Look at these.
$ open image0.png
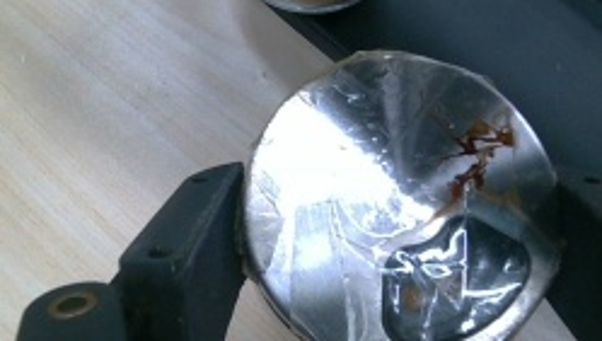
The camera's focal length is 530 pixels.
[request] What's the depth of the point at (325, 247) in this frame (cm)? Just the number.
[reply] 8
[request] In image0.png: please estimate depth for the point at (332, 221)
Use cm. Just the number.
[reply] 8
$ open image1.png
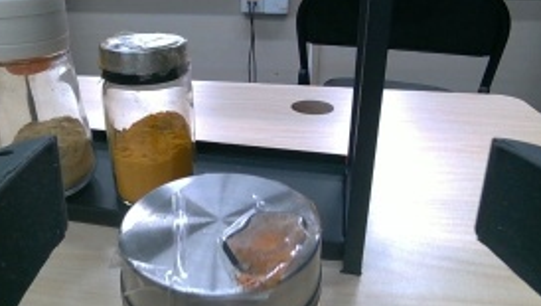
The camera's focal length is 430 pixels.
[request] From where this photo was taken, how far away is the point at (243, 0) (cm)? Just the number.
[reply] 161
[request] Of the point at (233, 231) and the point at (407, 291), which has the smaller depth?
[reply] point at (233, 231)
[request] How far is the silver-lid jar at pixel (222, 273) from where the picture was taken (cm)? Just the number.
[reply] 12
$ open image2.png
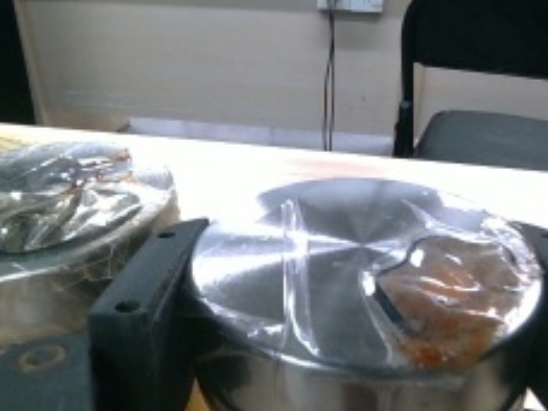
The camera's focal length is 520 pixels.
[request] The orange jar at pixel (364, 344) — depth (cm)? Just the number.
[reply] 7
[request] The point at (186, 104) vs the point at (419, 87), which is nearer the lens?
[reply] point at (419, 87)
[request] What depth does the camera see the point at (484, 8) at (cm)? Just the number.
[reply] 77
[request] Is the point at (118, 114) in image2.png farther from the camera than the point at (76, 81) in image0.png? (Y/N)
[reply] Y
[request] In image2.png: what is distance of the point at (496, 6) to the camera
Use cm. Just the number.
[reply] 76
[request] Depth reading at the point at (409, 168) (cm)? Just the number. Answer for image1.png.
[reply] 40
